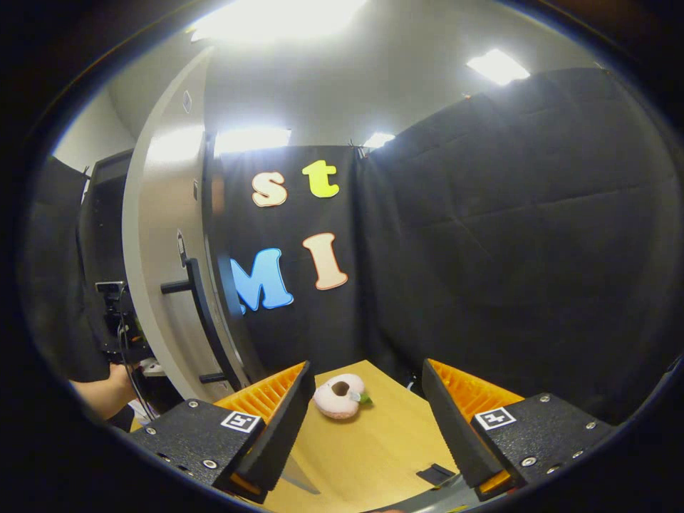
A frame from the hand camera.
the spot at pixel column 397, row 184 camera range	1.08 m.
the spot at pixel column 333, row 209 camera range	1.23 m.
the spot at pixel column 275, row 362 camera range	0.87 m.
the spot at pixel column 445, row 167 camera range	0.84 m.
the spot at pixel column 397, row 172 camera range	1.08 m.
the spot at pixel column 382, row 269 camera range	1.11 m.
